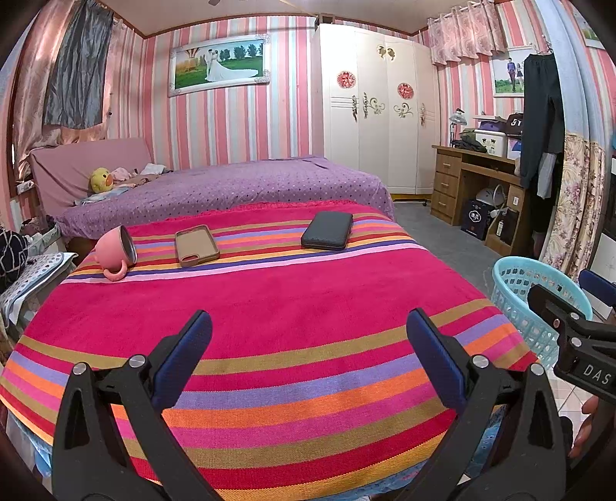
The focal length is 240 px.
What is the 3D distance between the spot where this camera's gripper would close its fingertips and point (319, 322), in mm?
125

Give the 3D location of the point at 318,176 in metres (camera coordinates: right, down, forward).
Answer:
(0.060, -0.376, 1.260)

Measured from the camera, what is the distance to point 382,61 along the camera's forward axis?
2051 mm

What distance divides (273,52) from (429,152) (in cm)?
238.6

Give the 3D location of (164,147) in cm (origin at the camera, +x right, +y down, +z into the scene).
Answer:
(-188.8, -129.8, 253.8)

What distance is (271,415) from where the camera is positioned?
0.484 feet

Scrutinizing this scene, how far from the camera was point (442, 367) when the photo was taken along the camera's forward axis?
67 millimetres

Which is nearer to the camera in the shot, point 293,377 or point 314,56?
point 293,377

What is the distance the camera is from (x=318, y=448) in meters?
0.121

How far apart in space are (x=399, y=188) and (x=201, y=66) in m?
2.987

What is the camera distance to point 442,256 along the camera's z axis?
1.443m

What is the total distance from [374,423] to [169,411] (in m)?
0.164

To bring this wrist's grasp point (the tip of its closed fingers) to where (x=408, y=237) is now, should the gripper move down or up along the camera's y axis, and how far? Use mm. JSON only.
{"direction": "up", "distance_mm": 50}

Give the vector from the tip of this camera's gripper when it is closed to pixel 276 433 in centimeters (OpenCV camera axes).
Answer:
(-2.3, 10.2, 0.2)

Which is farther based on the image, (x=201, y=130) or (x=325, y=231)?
(x=201, y=130)

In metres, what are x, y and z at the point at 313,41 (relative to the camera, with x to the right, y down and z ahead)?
(0.073, -2.492, 2.116)

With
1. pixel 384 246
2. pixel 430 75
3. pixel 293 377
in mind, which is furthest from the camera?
pixel 430 75

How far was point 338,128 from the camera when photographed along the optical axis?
2319 millimetres

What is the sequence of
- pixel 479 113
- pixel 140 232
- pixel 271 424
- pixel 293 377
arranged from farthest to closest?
pixel 479 113 > pixel 140 232 > pixel 293 377 > pixel 271 424

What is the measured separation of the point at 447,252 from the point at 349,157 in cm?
149.9

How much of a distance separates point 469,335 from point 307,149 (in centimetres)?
306.2

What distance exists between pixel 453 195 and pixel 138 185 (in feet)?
9.407

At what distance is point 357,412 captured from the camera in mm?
148

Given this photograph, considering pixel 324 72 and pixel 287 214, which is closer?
pixel 287 214

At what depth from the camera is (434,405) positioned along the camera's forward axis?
0.466 ft

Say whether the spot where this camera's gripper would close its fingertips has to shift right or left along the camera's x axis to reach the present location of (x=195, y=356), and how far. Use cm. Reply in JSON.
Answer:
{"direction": "left", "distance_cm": 4.6}

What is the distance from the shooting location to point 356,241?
0.434 metres
